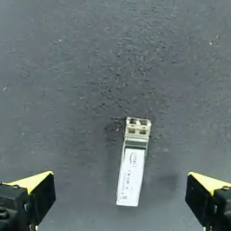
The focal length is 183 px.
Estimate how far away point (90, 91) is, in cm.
10.4
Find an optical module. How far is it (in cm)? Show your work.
Location: (130, 172)
Edge pixels: (121, 161), (144, 163)
Apparent span = sqrt((144 - 121)**2 + (163 - 161)**2) = 23 px
Actual span ~ 1.3 cm
Depth = focal length * actual span / apparent span = 183 * 1.3 / 23 = 10.3 cm
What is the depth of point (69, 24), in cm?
10.4
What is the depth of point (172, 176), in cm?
10.4
